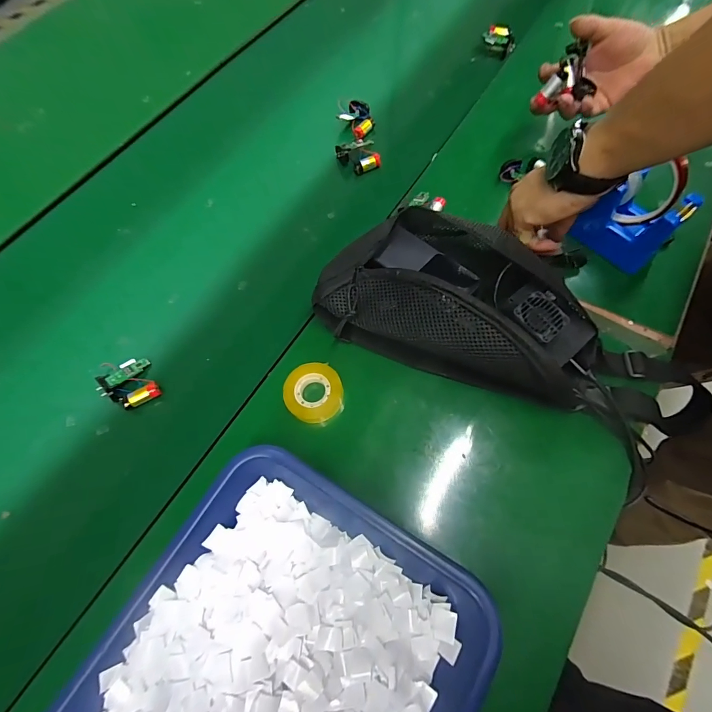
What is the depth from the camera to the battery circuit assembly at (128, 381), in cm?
39.4
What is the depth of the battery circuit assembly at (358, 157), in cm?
51.4
